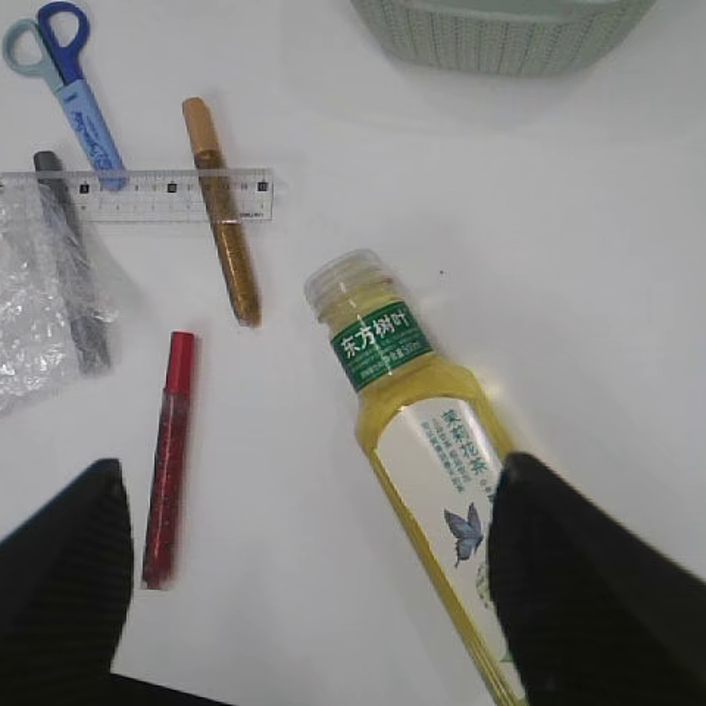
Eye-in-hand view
Input: Which would be the incorrect pick if the instruction was 'take the one on the right in this view', the bottle near 433,440 or the blue scissors?
Output: The blue scissors
Input: If a person described the bottle near 433,440 as being to the left of the blue scissors here, did they make an error?
Output: Yes
